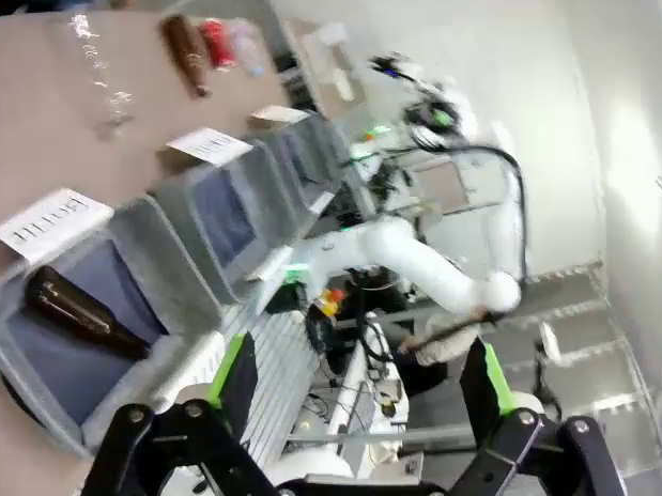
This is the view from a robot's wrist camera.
In this image, the depth of the red can at (x=216, y=42) is roughly 2.6 ft.
Along the camera's viewing axis, point (x=526, y=114) is 10.0 ft out.
distance from point (x=467, y=288) to the red can at (x=216, y=42) is roughly 2.9 ft
Point (x=467, y=288) sits 3.3 ft from the camera.
